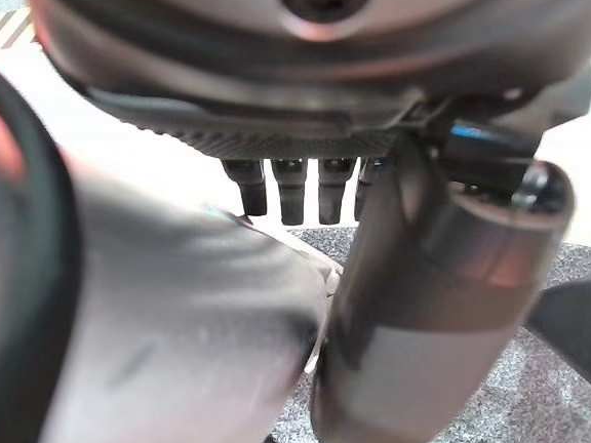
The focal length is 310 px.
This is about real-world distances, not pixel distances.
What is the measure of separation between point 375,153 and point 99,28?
0.187 ft

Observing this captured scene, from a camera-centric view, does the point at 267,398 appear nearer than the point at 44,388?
No

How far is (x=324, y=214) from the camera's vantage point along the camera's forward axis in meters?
0.159

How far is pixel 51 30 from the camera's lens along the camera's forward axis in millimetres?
52

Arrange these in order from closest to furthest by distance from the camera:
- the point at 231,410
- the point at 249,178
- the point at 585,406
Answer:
the point at 231,410, the point at 249,178, the point at 585,406

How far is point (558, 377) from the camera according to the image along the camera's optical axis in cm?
44.1

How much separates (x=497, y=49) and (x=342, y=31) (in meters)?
0.024

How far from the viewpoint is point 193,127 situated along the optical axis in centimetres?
7.0

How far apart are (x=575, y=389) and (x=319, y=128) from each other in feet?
2.067

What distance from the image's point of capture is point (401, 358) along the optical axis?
0.066 meters

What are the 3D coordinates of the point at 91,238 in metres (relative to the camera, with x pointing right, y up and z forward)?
(-0.031, -0.003, 0.050)

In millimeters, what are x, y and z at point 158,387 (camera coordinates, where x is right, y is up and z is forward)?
(-23, -28, 52)

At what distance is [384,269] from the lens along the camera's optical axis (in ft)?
0.211

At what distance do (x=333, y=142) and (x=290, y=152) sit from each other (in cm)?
1.3

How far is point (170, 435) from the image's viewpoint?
5.4 cm

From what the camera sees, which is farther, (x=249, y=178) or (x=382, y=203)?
(x=249, y=178)

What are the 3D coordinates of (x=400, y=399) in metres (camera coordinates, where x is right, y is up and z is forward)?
(0.026, -0.044, 0.072)

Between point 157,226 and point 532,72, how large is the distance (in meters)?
0.070

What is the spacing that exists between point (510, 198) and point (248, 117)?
2.05 inches

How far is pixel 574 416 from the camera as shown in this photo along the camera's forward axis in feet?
1.421

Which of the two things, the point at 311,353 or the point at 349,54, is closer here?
the point at 349,54

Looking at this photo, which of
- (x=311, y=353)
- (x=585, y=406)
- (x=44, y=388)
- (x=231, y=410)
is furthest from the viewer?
(x=585, y=406)

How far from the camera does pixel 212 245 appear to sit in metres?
0.071
